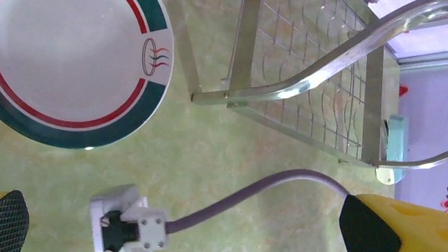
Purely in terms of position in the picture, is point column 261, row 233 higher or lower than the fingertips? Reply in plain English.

Point column 261, row 233 is lower in the picture.

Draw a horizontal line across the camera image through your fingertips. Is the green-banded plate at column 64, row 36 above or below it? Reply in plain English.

In the camera image, the green-banded plate at column 64, row 36 is above the fingertips.

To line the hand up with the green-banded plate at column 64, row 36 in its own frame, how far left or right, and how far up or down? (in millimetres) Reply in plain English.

Aligning the claw with the green-banded plate at column 64, row 36 in the tool frame takes 114 mm left and 37 mm down.

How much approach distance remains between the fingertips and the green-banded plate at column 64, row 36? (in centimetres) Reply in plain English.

Only counting the approach direction, the green-banded plate at column 64, row 36 is forward of the fingertip plane by 21.9 cm.

